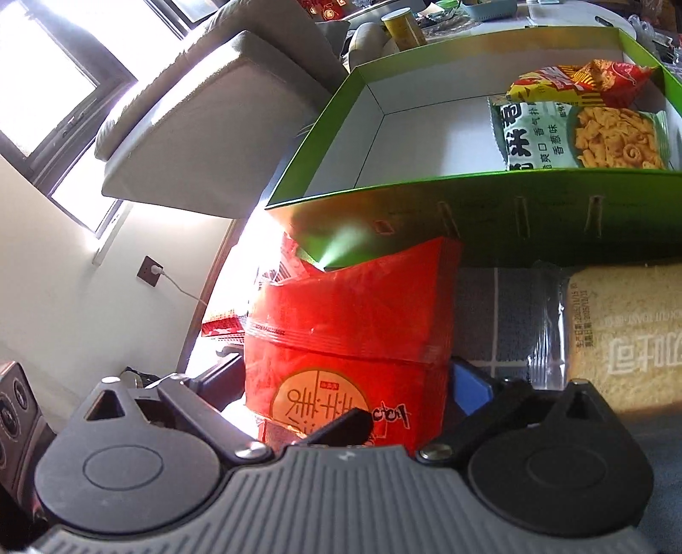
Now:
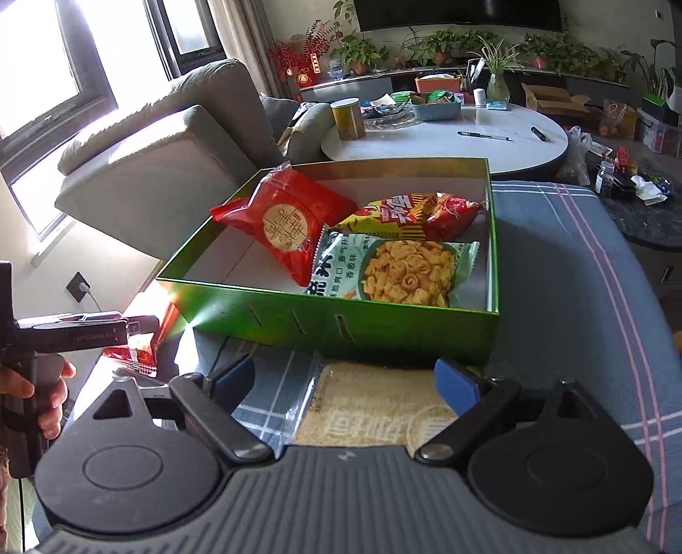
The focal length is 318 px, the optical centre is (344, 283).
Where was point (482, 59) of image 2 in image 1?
out of view
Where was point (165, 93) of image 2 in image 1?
[198, 36]
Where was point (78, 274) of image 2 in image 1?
[146, 258]
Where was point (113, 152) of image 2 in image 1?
[154, 113]
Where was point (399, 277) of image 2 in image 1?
[618, 149]
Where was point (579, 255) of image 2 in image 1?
out of view
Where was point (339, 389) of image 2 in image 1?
[604, 307]
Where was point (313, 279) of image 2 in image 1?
[512, 162]
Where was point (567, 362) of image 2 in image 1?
out of view
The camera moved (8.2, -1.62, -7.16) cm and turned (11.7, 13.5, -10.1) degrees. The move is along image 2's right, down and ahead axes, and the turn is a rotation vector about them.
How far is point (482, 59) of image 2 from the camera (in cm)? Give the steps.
In image 1: out of view, so can't triangulate
Depth by eye ~ 85.4 cm
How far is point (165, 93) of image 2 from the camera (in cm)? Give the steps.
In image 1: (198, 36)
Lens distortion: too large to triangulate
Depth by eye ~ 46.4 cm
